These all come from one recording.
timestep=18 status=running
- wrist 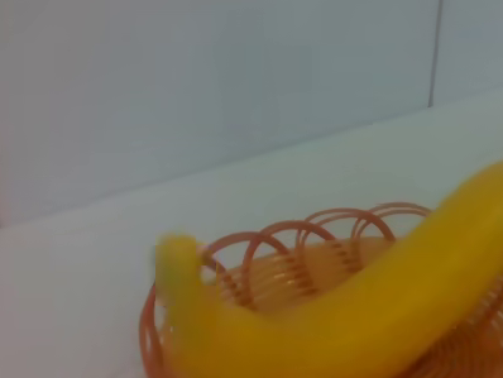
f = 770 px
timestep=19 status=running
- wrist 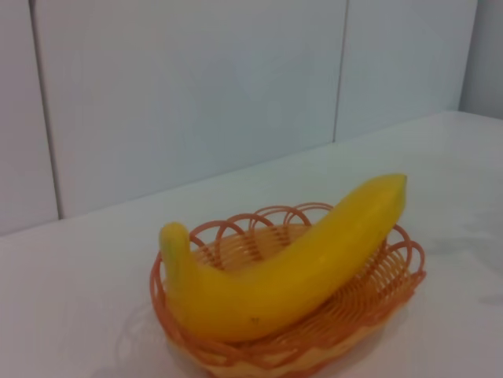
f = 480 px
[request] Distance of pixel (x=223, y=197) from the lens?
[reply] The photo places pixel (x=223, y=197) at a depth of 0.487 metres.
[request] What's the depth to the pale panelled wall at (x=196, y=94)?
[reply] The pale panelled wall at (x=196, y=94) lies at roughly 0.481 metres from the camera.
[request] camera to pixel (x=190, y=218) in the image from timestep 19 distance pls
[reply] The photo places pixel (x=190, y=218) in the image from timestep 19 at a depth of 0.438 metres.
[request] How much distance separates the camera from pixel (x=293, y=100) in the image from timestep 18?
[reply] Pixel (x=293, y=100) in the image from timestep 18 appears at a camera distance of 0.552 metres.
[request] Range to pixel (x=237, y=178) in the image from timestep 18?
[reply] Pixel (x=237, y=178) in the image from timestep 18 sits 0.511 metres from the camera.
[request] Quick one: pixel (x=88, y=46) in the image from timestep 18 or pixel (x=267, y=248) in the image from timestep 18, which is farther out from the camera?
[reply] Depth comparison of pixel (x=267, y=248) in the image from timestep 18 and pixel (x=88, y=46) in the image from timestep 18: the farther is pixel (x=88, y=46) in the image from timestep 18.
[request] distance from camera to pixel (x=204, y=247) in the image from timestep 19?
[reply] Pixel (x=204, y=247) in the image from timestep 19 lies at roughly 0.311 metres from the camera.
